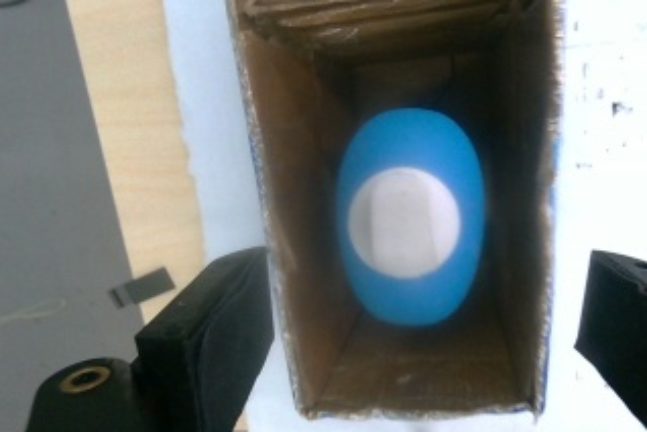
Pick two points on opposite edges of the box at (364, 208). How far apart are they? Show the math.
Actual span ~ 10.0 cm
Opposite edges: (263, 208), (550, 208)
Span in pixels = 550 - 263 = 287 px
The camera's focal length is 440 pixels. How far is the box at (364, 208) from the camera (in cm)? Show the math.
Depth = focal length * actual span / span in pixels = 440 * 10.0 / 287 = 15.3 cm
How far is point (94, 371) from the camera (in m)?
0.07
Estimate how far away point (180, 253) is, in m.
0.37
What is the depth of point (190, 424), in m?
0.07
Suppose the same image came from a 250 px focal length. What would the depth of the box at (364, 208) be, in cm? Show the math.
Depth = focal length * actual span / span in pixels = 250 * 10.0 / 287 = 8.7 cm
